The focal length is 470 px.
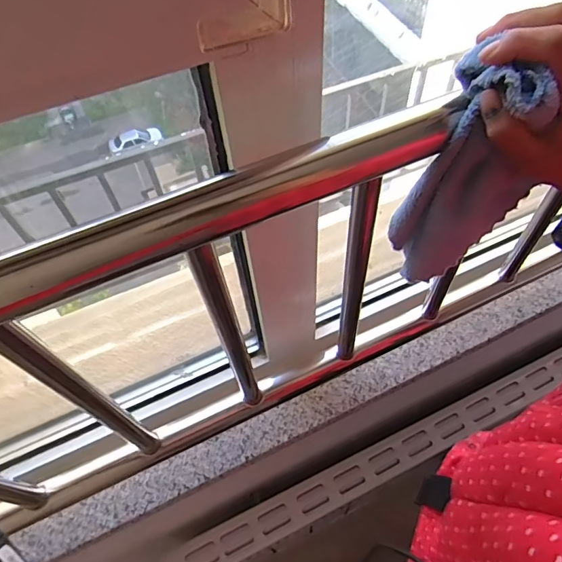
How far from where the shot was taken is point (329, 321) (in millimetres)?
709

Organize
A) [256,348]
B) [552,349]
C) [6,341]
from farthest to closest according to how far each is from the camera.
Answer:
[552,349]
[256,348]
[6,341]

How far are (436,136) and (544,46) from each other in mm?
80

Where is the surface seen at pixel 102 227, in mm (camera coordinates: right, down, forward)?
(-102, -31, 275)

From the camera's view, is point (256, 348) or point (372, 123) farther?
point (256, 348)

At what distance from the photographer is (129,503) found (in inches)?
24.77

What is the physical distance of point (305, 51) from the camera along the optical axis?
32.9 centimetres

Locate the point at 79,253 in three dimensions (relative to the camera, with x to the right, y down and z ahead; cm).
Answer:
(-11.4, -1.6, 27.2)

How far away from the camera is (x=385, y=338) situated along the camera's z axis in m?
0.637

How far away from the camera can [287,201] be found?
303 millimetres

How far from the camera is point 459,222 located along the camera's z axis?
376 mm

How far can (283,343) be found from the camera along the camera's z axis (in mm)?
689

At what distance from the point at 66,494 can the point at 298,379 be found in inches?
11.65

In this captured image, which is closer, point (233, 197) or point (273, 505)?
point (233, 197)

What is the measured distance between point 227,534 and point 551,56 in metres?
0.788

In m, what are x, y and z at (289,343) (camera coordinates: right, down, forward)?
(0.013, 0.090, 0.690)

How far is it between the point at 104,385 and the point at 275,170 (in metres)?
0.540

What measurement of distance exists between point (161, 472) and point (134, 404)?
96 mm

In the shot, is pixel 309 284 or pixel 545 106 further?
pixel 309 284

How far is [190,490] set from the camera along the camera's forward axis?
631 mm

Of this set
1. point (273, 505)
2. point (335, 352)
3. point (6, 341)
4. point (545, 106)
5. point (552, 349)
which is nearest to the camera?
point (545, 106)

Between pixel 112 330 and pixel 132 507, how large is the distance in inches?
9.01

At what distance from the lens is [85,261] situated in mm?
274
